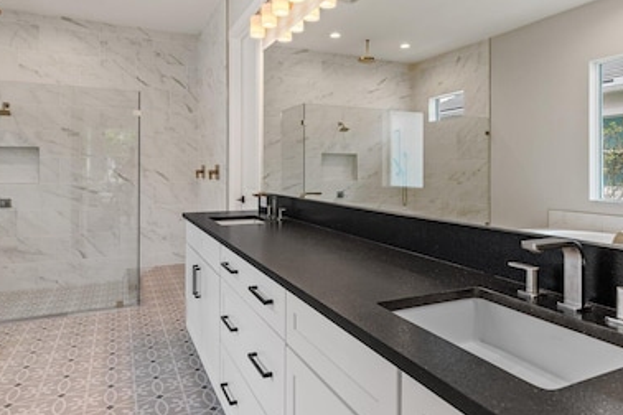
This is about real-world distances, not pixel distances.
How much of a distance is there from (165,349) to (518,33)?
8.69 ft

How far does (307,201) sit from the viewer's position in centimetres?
251

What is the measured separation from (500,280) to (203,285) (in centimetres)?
160

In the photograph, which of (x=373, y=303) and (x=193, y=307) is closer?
(x=373, y=303)

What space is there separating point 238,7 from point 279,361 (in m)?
2.88

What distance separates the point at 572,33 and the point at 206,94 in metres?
3.87

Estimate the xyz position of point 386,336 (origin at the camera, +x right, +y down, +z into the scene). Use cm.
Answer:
(14, 23, 81)

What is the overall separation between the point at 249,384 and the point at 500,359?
0.90 m

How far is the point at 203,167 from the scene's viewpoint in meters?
4.62

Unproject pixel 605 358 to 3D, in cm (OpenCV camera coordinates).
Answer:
(57, 29, 84)

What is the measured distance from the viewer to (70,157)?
13.5 feet

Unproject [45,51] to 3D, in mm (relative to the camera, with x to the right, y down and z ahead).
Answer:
(-2681, -1586, 4215)

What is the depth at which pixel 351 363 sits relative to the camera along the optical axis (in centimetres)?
91

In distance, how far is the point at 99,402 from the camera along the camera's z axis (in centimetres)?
223

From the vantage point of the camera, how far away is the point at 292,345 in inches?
47.4

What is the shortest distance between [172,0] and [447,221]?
11.5 feet

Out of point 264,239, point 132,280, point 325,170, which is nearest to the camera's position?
point 264,239

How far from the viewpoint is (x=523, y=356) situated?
1.02 metres

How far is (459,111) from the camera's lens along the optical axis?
1373 mm

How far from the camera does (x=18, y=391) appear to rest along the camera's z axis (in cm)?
234

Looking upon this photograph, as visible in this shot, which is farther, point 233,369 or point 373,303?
point 233,369

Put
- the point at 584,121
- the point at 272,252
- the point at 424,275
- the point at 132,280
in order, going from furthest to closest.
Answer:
the point at 132,280 → the point at 272,252 → the point at 424,275 → the point at 584,121

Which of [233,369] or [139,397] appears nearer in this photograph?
[233,369]
